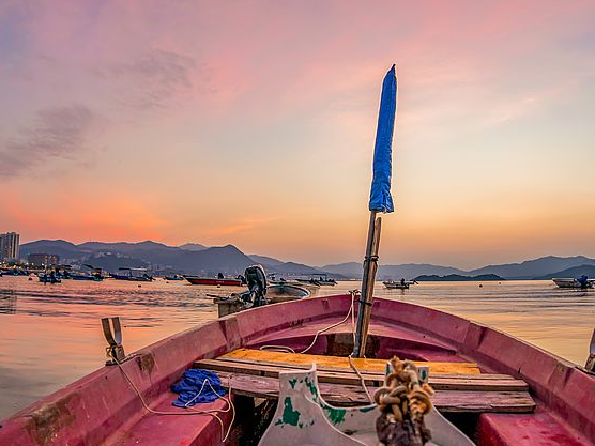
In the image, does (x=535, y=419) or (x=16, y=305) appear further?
(x=16, y=305)

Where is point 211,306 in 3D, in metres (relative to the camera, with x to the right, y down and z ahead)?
(-6.26, 6.26, 33.30)

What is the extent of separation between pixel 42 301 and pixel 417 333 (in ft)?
101

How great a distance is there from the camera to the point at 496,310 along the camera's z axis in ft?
109

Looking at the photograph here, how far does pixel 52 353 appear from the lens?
472 inches

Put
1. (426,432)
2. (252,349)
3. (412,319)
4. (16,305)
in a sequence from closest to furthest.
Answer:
(426,432), (252,349), (412,319), (16,305)

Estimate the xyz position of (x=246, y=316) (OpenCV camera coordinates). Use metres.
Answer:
(-0.79, 1.50, 7.12)

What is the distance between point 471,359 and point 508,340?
0.90 m

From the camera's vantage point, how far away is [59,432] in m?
2.76

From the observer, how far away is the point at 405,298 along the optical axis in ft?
179

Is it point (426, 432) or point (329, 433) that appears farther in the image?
point (329, 433)

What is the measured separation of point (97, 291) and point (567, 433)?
179 ft

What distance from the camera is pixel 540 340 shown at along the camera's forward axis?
1628 cm

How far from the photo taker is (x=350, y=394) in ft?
13.1

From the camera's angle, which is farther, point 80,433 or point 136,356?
point 136,356

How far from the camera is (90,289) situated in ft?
184

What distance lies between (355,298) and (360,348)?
275 cm

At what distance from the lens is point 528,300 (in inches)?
1872

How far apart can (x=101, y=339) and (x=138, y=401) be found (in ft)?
41.1

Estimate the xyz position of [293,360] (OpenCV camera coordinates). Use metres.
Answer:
(-0.03, 1.59, 5.07)

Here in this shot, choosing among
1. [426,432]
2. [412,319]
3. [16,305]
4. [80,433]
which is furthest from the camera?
[16,305]

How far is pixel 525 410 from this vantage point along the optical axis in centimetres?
377

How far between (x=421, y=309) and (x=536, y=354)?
168 inches
